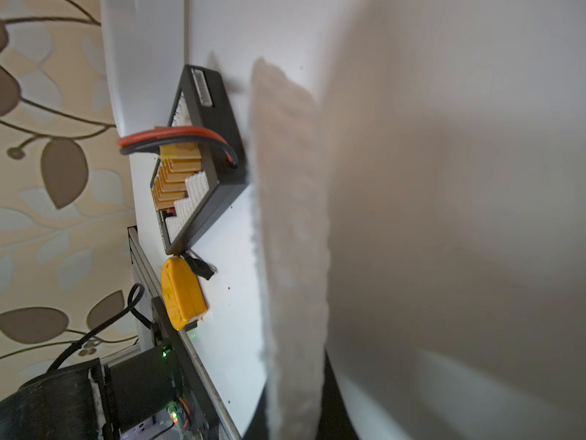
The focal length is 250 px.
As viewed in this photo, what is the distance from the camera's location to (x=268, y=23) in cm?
10.2

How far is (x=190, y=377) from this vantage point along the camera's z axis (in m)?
0.260

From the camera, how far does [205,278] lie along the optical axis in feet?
0.635

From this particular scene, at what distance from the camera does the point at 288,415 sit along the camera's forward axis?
0.191ft

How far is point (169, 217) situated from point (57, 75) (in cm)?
37.7

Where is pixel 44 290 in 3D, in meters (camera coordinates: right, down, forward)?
(-0.467, 0.124, 0.478)

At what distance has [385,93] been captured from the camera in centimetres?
6.8

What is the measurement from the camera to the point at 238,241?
0.154 metres

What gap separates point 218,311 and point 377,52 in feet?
0.619

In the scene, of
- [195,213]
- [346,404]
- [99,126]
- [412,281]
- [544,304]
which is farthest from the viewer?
[99,126]

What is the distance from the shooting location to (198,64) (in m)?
0.159

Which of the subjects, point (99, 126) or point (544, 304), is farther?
point (99, 126)

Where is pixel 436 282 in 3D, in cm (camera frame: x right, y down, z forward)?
(4.0, 1.6, 6.7)

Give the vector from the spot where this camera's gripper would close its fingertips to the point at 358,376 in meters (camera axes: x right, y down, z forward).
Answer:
(0.022, 0.007, 0.000)

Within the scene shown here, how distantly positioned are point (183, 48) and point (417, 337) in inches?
8.27

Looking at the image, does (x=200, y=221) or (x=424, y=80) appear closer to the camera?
(x=424, y=80)

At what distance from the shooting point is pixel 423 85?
6.1 centimetres

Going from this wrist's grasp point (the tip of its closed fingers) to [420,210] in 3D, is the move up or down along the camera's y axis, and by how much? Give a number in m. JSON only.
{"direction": "up", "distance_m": 0.051}

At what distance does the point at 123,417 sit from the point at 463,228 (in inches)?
13.52

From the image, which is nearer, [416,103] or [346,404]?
[416,103]

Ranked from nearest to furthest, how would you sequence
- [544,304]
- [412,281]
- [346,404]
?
[544,304]
[412,281]
[346,404]

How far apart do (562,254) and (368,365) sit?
0.067m

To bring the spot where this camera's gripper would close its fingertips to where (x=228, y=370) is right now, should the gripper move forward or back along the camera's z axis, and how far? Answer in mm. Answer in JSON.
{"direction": "forward", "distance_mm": 104}

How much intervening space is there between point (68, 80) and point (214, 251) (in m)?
0.429

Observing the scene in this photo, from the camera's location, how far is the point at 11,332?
470 millimetres

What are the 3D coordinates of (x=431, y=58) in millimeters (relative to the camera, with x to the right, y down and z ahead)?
(34, -37, 58)

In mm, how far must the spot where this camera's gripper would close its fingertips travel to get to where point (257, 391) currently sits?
93
